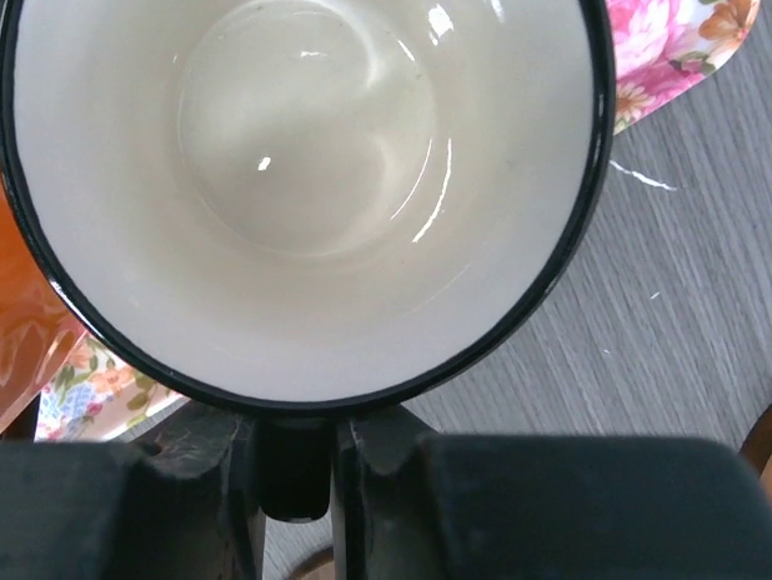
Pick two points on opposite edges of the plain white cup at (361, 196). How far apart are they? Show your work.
True size ≈ 8.8 cm
Opposite edges: (11, 196), (596, 196)
Size in pixels = 596 - 11 = 585 px
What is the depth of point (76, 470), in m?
0.039
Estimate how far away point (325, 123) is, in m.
0.103
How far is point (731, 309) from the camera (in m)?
0.186
